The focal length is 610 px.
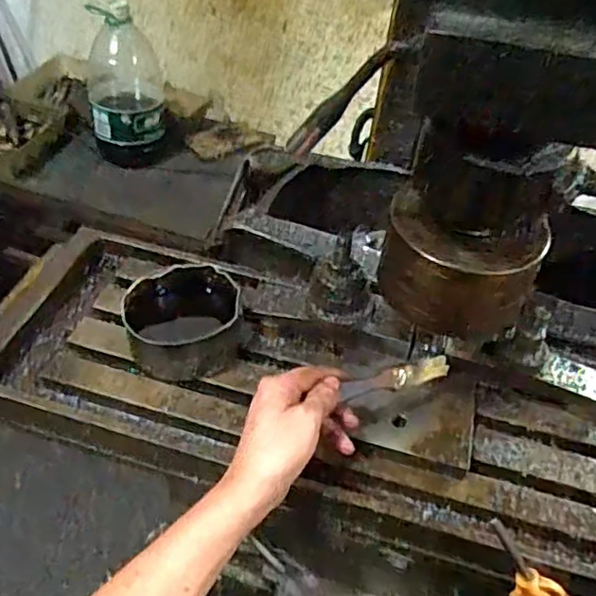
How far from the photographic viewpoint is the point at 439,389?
0.572 m

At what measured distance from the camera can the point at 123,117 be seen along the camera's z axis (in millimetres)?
1454

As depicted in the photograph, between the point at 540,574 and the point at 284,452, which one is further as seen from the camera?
the point at 540,574

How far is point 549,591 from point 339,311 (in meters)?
0.287

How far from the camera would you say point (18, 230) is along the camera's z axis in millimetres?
1849

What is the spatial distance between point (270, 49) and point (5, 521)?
136.5 centimetres

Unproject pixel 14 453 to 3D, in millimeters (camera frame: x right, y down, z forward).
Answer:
(-650, 357, 1409)

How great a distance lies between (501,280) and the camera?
48.5 centimetres

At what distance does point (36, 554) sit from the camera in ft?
4.495

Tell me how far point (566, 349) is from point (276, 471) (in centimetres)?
38.9

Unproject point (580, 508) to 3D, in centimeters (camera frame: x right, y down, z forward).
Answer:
(24.1, 18.0, 52.5)

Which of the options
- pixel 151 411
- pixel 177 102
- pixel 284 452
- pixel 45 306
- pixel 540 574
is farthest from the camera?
pixel 177 102

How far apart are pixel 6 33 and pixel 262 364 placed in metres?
1.880

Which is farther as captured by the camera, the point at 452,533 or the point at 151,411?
the point at 151,411

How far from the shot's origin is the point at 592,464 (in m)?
0.547

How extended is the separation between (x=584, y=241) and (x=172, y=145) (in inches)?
43.95

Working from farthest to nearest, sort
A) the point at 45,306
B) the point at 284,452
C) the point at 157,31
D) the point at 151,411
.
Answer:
1. the point at 157,31
2. the point at 45,306
3. the point at 151,411
4. the point at 284,452

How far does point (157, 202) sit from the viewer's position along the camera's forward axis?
1.650 m

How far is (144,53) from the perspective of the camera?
1.457m

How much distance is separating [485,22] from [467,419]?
1.143ft

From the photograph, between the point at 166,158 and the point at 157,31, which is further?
the point at 157,31

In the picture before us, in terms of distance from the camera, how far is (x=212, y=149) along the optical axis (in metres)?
1.617

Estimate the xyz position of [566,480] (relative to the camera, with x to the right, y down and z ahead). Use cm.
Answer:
(23.5, 15.9, 53.7)
